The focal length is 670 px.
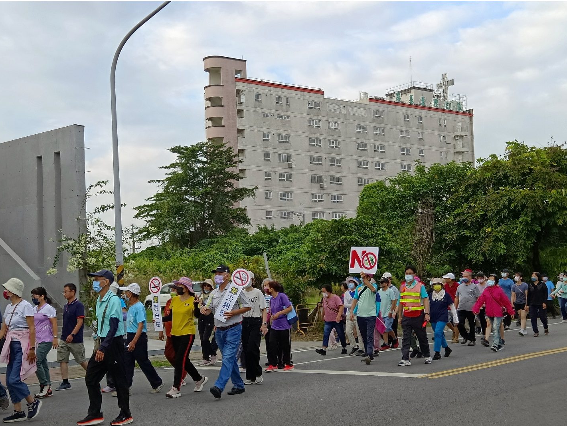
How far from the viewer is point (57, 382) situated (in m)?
13.3

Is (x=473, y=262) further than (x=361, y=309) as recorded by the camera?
Yes

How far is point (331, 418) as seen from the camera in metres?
8.25

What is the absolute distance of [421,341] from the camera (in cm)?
1335

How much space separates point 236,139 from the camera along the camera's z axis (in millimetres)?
73760

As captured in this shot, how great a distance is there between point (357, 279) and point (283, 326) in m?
4.44

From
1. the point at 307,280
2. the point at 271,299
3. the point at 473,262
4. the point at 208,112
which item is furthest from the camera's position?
the point at 208,112

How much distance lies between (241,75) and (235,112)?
4.77 metres

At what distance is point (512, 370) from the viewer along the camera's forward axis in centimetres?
1157

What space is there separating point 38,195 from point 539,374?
18467mm

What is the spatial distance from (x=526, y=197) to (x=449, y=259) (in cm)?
474

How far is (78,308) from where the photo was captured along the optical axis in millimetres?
11680

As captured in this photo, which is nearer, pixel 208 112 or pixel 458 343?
pixel 458 343

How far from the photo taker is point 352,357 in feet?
50.2

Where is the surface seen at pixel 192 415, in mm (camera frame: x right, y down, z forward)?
(-1211, 2690, 8876)

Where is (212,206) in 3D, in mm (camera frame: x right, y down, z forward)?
(-6537, -566, 61027)

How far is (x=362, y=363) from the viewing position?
1406 centimetres

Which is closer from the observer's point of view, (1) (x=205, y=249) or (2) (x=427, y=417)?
(2) (x=427, y=417)

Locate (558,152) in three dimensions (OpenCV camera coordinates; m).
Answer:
(13.51, -2.95, 32.48)

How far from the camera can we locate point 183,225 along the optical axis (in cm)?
5978

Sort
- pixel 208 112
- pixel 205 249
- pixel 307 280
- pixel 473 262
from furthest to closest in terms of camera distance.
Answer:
pixel 208 112, pixel 205 249, pixel 473 262, pixel 307 280

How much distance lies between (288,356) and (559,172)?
2388cm

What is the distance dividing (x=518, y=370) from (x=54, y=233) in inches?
654
